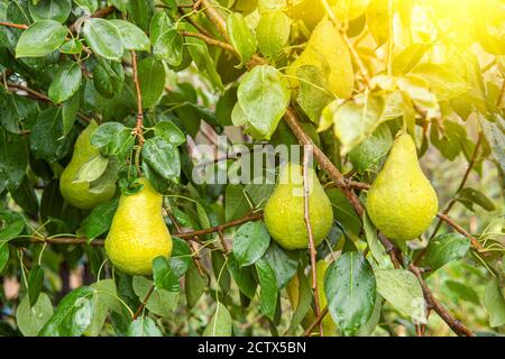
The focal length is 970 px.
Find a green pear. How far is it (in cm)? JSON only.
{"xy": [402, 194], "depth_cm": 91.3}
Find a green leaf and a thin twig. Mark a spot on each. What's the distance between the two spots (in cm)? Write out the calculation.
Green leaf: at (350, 292), depth ≈ 92.0 cm
Thin twig: at (175, 235), depth ≈ 107.8 cm
Offset in the image plane ≈ 18.4 cm
Depth offset = 107.8 - 92.0 = 15.8 cm
Total distance = sqrt(offset in the image plane^2 + depth offset^2) = sqrt(18.4^2 + 15.8^2) = 24.3 cm
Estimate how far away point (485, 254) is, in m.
1.033
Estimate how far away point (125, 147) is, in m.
0.947
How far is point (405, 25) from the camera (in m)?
1.020
